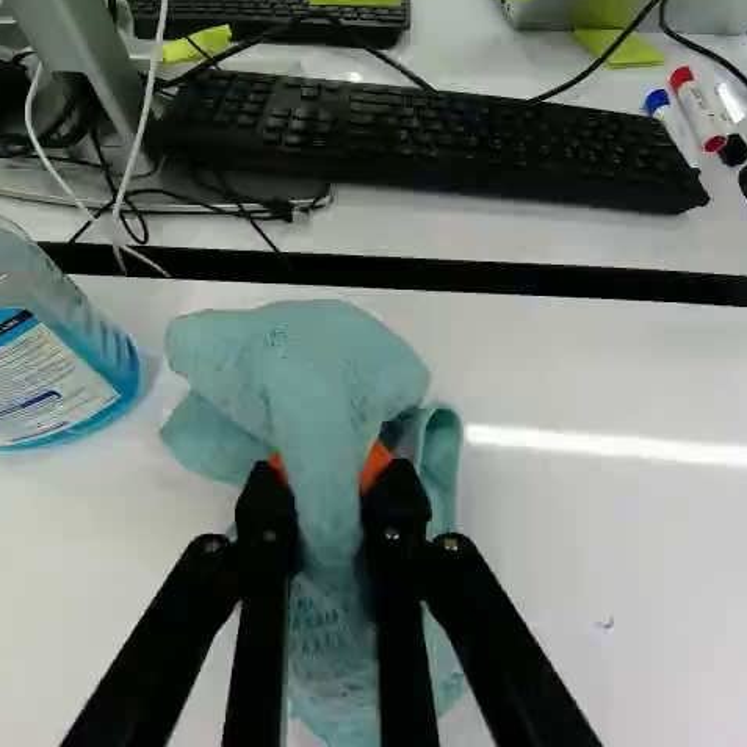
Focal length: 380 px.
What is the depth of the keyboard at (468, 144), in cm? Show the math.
Physical span: about 43.8 cm
Edges: (164, 114), (689, 166)
Span in pixels = sqrt((689 - 164)^2 + (166 - 114)^2) = 528 px
Depth = focal length * physical span / span in pixels = 380 * 43.8 / 528 = 31.5 cm
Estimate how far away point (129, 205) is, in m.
0.303
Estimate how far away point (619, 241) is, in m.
0.298
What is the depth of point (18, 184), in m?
0.319
